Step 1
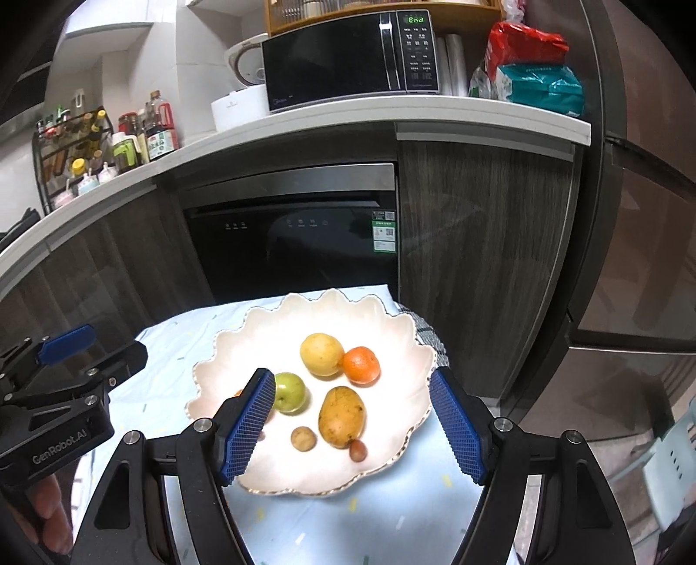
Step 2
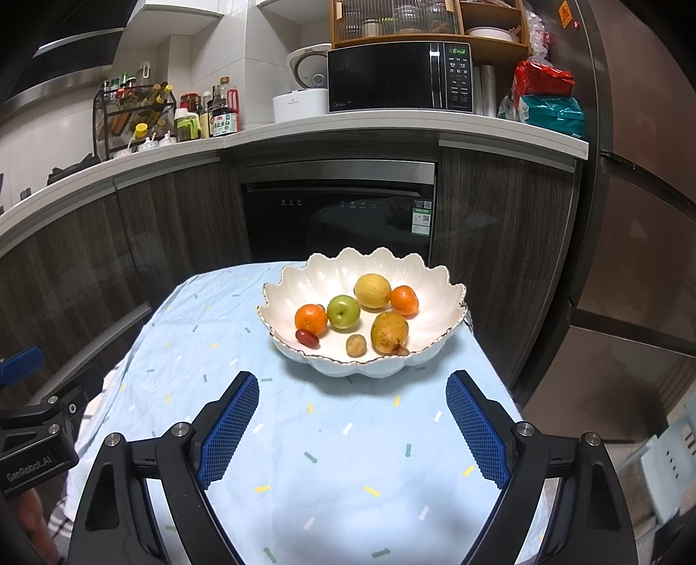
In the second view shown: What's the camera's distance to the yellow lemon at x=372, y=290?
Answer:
approx. 39.5 centimeters
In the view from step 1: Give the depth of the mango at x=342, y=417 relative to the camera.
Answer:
approx. 25.1 centimeters
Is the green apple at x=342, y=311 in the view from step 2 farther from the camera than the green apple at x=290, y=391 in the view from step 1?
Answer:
yes
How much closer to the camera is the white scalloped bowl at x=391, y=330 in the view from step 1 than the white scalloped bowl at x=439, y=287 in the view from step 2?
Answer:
6.0 centimeters
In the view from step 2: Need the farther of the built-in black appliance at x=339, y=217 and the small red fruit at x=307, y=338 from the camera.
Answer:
the built-in black appliance
